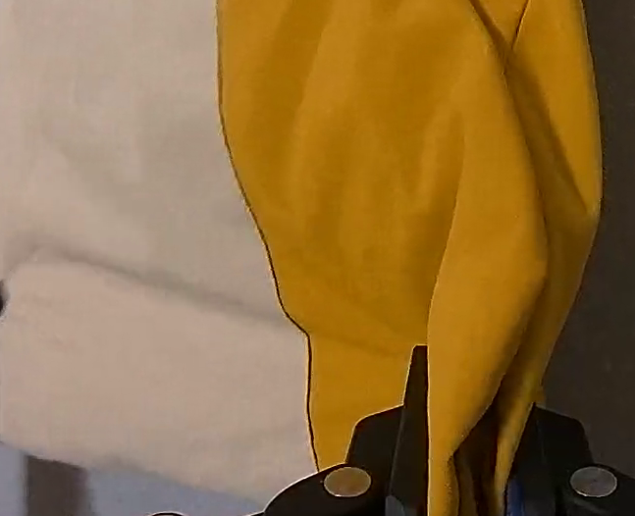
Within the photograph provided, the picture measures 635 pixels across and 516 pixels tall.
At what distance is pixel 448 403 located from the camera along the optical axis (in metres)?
0.094

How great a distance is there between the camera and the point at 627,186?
0.492 ft

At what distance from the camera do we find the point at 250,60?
5.59 inches

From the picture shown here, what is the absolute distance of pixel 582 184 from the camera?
0.099m

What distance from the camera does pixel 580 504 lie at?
74 millimetres

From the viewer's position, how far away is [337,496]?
0.082 meters

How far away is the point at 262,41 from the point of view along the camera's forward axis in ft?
0.457
